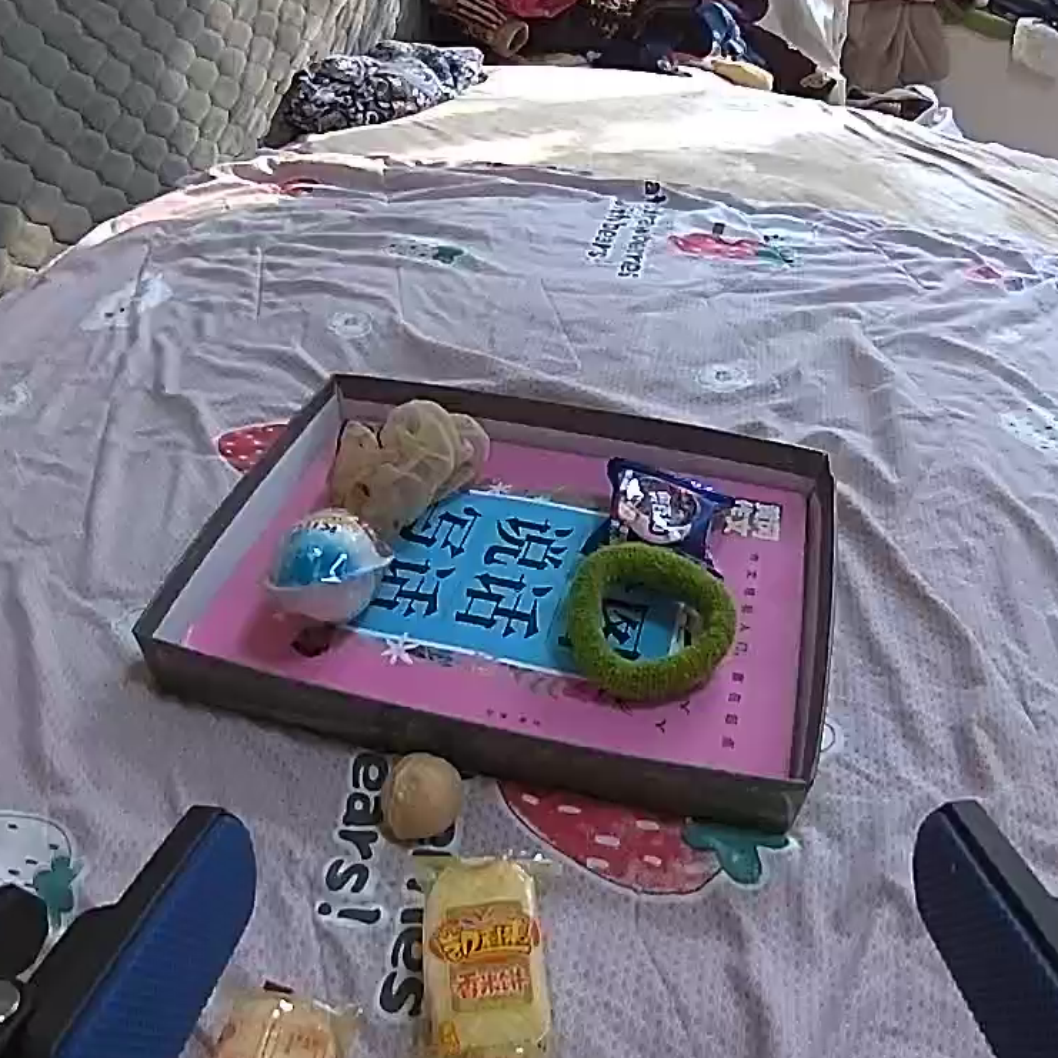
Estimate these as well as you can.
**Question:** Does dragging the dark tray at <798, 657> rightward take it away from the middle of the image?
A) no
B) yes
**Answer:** B) yes

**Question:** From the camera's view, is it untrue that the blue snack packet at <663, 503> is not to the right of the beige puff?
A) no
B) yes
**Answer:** B) yes

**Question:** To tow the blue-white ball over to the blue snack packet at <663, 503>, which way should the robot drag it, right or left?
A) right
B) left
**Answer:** A) right

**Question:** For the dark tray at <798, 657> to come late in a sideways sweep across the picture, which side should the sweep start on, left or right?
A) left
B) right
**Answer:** A) left

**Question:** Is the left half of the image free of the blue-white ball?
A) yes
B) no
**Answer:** B) no

